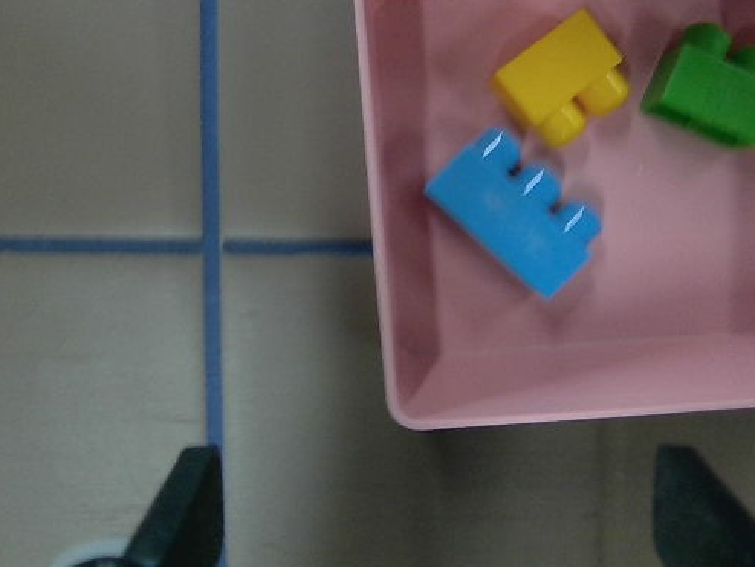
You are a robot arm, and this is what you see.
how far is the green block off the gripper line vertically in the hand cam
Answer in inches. About 3.5 inches up.
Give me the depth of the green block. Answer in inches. The green block sits about 15.7 inches away.
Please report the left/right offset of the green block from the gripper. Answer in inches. About 6.8 inches to the right, I think.
